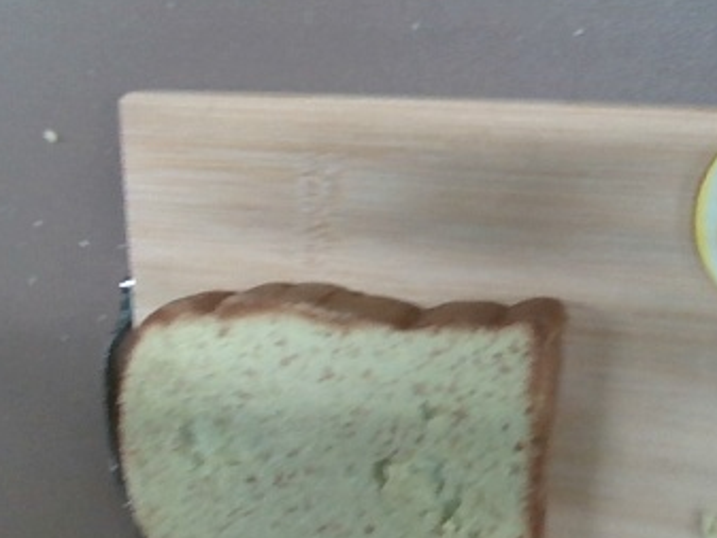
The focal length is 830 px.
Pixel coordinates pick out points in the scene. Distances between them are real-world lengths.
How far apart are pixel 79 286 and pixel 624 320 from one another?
19.5 centimetres

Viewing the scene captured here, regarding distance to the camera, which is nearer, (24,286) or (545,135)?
(545,135)

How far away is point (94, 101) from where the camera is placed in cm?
28.8

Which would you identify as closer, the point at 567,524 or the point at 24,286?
the point at 567,524

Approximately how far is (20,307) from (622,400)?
0.22 metres

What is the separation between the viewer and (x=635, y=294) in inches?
9.06

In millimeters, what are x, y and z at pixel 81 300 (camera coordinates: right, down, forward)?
(-103, 12, 310)

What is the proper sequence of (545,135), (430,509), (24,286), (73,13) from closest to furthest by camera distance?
(545,135) → (430,509) → (73,13) → (24,286)

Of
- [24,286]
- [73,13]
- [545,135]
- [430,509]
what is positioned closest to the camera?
[545,135]

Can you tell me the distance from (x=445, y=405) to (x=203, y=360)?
7.8 cm

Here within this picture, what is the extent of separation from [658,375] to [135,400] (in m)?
0.17

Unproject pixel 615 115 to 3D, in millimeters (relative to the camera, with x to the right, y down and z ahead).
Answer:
(70, -41, 221)

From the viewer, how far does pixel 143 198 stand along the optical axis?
0.902 ft

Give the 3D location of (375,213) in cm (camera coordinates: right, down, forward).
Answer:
(0.5, -1.7, 25.1)

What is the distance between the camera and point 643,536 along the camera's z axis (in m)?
0.25

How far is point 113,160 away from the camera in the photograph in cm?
29.1

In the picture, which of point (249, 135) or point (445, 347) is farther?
point (249, 135)

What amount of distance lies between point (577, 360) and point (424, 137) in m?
0.08

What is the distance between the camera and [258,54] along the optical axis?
26.4 cm

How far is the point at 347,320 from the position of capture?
0.795 ft

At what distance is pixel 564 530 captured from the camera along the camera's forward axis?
25.5cm

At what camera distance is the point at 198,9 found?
0.27m
